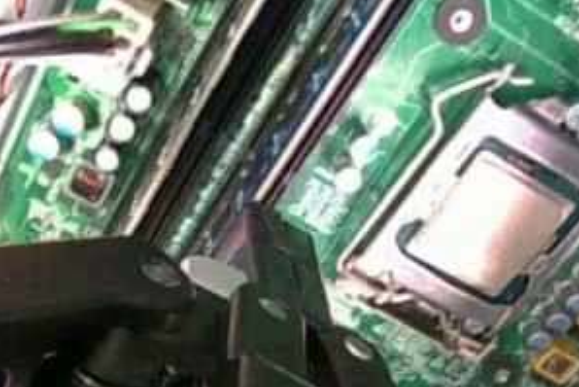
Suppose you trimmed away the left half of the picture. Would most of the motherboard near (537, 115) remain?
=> Yes
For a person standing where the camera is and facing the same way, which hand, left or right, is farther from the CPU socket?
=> Left
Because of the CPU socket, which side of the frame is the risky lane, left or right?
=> Right
